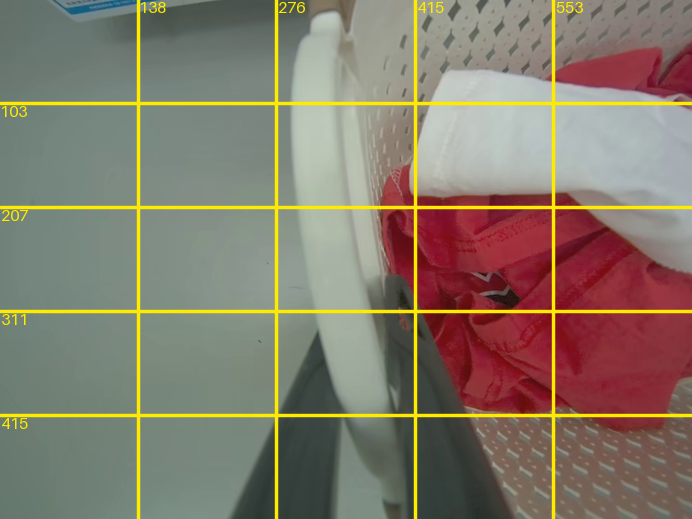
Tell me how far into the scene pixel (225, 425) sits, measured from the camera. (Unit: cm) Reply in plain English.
24.4 cm from the camera.
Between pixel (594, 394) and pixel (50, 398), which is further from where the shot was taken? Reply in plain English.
The more distant is pixel (50, 398).
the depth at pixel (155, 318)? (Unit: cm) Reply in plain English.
It's roughly 26.3 cm from the lens.
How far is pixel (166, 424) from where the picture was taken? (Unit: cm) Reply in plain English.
The depth is 25.1 cm.
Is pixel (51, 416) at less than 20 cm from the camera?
no
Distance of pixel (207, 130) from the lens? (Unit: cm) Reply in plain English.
It's about 27.4 cm away.
